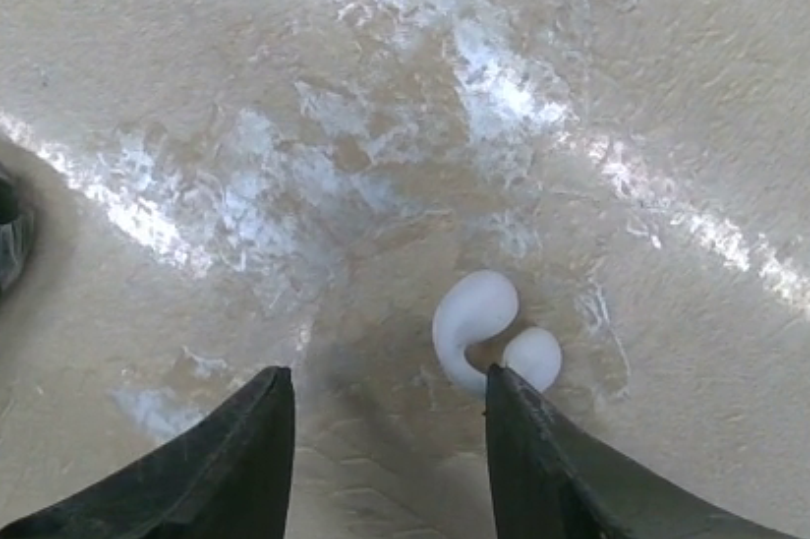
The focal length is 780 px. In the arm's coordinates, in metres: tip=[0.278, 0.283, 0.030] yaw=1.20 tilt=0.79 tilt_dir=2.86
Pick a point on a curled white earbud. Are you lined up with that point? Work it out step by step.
Curled white earbud: pixel (478, 309)
Going straight down, the gripper lands at: (396, 367)
Gap right in the picture ≈ 0.017 m
Gap up in the picture ≈ 0.013 m
Picture right, in the arm's axes = (cos(yaw), sin(yaw)) = (cos(1.20), sin(1.20)) = (0.362, 0.932)
Picture up, in the arm's axes = (-sin(yaw), cos(yaw)) = (-0.932, 0.362)
Move = gap right * picture right + gap up * picture up = 0.017 * (0.362, 0.932) + 0.013 * (-0.932, 0.362) = (-0.006, 0.021) m
New position = tip + move = (0.278, 0.283) + (-0.006, 0.021) = (0.272, 0.304) m
Distance to move = sqrt((-0.006)^2 + 0.021^2) = 0.022 m
Lined up (within 0.02 m)? 0.022 >= 0.02, so no
